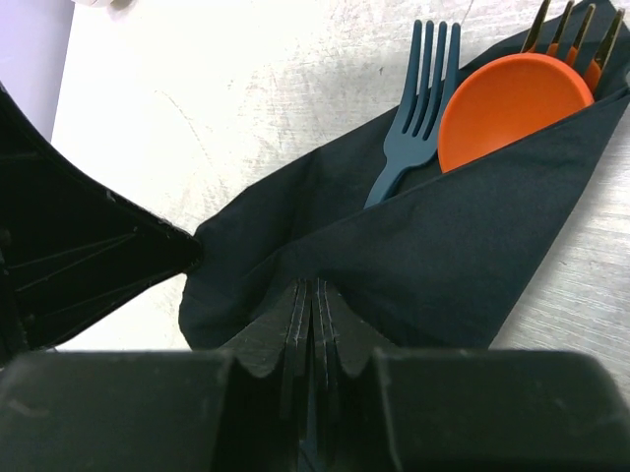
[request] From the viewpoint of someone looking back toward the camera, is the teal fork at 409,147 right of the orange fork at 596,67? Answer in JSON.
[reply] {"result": "yes"}
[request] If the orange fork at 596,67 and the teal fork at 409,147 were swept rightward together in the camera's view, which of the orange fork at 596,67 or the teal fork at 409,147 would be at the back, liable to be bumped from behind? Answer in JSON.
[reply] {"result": "the teal fork"}
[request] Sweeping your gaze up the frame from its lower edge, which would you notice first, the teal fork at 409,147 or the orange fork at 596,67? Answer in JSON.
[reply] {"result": "the teal fork"}
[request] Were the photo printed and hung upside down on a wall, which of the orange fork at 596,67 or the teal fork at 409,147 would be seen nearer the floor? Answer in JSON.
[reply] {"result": "the orange fork"}
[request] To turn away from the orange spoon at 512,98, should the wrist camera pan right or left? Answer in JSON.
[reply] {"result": "left"}
